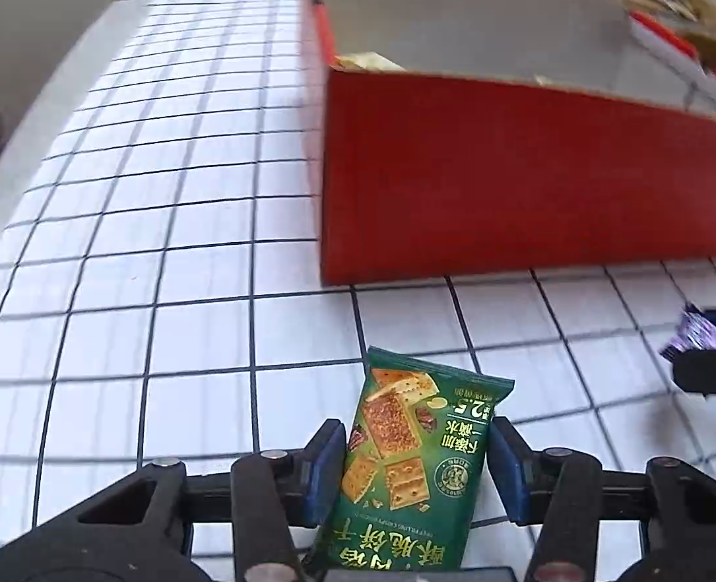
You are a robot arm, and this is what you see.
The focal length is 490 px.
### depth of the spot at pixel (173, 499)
The depth is 0.083 meters.

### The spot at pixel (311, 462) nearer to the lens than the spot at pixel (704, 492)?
Nope

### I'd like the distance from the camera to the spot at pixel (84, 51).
About 0.460 meters from the camera.

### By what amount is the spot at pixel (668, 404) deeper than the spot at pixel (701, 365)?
Approximately 0.044 meters.

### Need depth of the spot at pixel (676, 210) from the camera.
0.223 meters from the camera.

